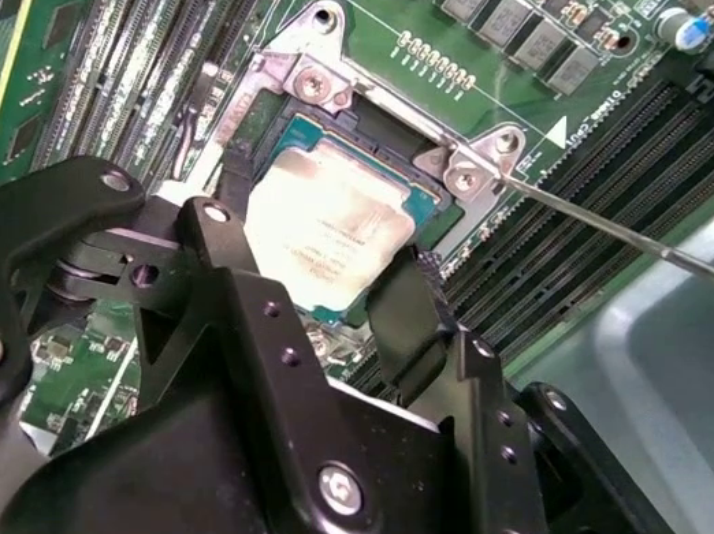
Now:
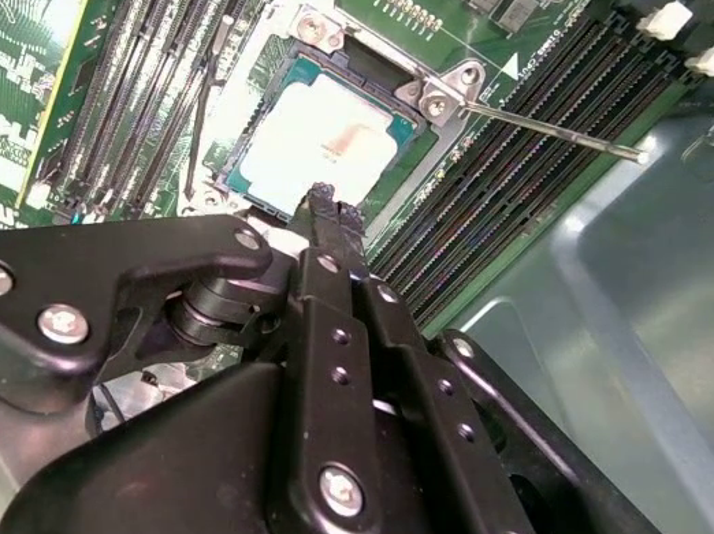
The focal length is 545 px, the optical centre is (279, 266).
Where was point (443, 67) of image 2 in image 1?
[474, 132]
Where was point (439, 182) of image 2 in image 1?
[463, 262]
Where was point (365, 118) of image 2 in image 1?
[377, 190]
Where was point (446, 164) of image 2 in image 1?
[472, 242]
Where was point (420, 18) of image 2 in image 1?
[448, 73]
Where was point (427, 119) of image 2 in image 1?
[452, 193]
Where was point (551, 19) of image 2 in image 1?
[611, 78]
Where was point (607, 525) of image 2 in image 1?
on the gripper
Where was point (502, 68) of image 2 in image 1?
[546, 135]
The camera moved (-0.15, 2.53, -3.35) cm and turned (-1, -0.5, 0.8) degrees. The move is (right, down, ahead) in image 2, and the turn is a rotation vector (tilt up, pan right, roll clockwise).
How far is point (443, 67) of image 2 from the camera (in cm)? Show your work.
In image 1: (474, 132)
Lens distortion: small
Corrected for the turn = (474, 132) rotated by (1, 0.5, -0.8) degrees = (478, 119)
Parallax in y = 119 - 67 = 52 px
Pixels from centre = 119 - 266 = -147 px
Depth = (focal length * move down - pixels from centre * move ahead) / parallax = (545 * 2.53 - (-147) * (-3.35)) / 52 = (1378.85 - 492.45) / 52 = 886.4 / 52 = 17.0 cm
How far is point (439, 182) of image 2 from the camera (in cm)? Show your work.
In image 1: (463, 262)
Lens distortion: small
Corrected for the turn = (463, 262) rotated by (1, 0.5, -0.8) degrees = (468, 250)
Parallax in y = 250 - 182 = 68 px
Pixels from centre = 250 - 266 = -16 px
Depth = (focal length * move down - pixels from centre * move ahead) / parallax = (545 * 2.53 - (-16) * (-3.35)) / 68 = (1378.85 - 53.6) / 68 = 1325.25 / 68 = 19.5 cm
